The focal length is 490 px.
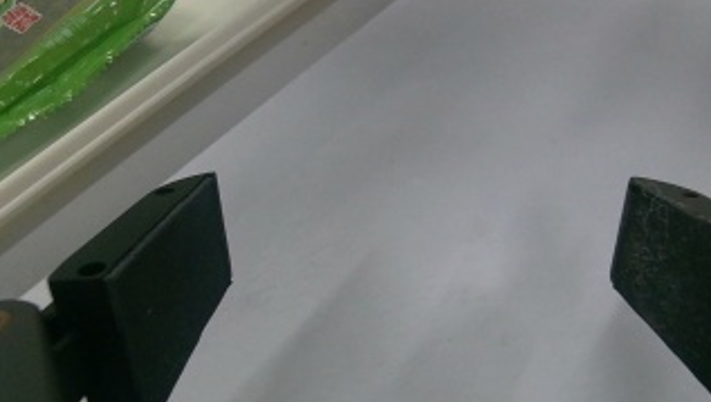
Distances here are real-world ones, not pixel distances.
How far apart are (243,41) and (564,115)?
122mm

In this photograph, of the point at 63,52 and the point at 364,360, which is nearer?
the point at 364,360

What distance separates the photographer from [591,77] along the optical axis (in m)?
0.163

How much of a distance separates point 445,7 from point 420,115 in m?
0.055

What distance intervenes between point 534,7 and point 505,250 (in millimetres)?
105

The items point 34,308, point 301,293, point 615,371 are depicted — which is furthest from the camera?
point 301,293

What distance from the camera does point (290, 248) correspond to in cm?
14.4

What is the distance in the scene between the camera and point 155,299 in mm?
79

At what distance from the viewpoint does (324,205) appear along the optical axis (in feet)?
0.491

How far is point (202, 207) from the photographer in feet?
0.316

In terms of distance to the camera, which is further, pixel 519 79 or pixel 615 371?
pixel 519 79

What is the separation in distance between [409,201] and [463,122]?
0.114ft

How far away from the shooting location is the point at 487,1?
18.9 centimetres

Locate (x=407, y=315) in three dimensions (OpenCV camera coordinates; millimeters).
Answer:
(14, 30, 128)

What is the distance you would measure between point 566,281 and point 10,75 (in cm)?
18.5

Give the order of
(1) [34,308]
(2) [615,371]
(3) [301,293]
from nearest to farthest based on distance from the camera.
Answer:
(1) [34,308] → (2) [615,371] → (3) [301,293]

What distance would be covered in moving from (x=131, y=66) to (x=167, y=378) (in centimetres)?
15.0

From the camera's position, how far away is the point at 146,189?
16.2 centimetres

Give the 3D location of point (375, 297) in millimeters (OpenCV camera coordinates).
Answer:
(6, 26, 132)

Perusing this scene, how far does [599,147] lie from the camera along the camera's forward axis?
0.147 m

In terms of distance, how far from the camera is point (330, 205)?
149 millimetres

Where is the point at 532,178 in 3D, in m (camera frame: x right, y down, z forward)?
(0.054, -0.007, 0.145)

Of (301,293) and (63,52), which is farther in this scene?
(63,52)
